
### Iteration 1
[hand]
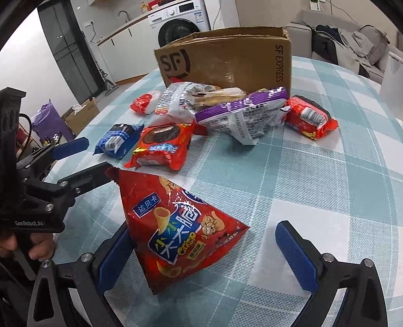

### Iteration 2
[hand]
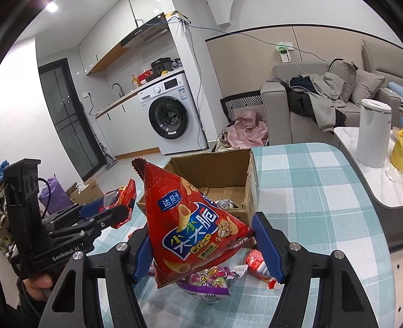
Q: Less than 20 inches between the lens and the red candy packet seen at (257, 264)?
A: Yes
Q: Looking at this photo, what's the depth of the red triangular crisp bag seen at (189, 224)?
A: Approximately 3.5 inches
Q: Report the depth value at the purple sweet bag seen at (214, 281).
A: Approximately 6.6 inches
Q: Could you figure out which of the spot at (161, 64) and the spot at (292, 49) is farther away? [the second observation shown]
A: The spot at (161, 64)
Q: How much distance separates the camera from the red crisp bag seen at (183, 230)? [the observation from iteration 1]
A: Approximately 3.2 inches
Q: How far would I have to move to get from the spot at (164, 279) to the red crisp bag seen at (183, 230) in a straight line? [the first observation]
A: Approximately 1.5 inches
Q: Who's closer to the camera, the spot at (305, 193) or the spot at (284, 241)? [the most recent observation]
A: The spot at (284, 241)
